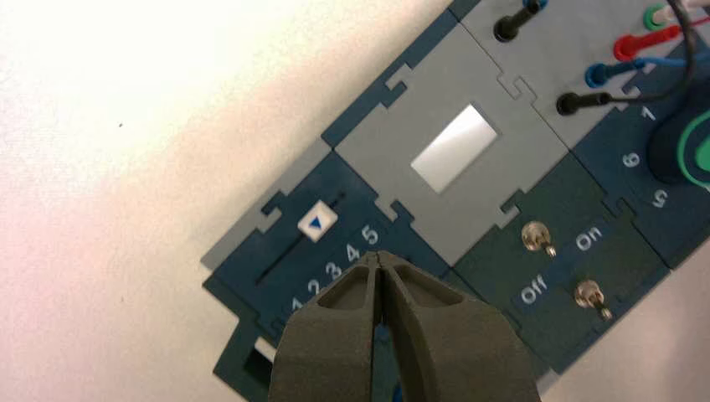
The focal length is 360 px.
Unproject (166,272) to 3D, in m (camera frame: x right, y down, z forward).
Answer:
(-0.152, 0.057, 0.292)

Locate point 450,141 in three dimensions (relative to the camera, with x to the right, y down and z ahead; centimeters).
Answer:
(5.5, -3.5, 20.8)

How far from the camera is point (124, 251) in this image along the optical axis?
0.287m

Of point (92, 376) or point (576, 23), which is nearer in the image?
point (576, 23)

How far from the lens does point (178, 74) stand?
0.272 meters

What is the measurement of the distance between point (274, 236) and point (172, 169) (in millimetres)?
130

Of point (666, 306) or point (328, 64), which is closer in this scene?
point (328, 64)

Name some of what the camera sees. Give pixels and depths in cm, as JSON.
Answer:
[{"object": "toggle switches", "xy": [536, 239], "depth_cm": 21.9}, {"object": "top slider", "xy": [316, 223], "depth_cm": 20.4}]

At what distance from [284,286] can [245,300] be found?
2.4 centimetres

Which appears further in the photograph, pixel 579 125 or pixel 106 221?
pixel 106 221

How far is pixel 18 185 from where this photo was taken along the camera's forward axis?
0.275 m

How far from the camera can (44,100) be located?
268 millimetres

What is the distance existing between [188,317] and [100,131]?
16.2cm

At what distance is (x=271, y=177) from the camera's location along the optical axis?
0.288 meters

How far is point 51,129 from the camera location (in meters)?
0.271

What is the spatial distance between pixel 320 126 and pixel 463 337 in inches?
9.22

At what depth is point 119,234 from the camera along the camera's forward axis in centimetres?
28.5

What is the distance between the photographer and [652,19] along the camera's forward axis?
0.668 ft
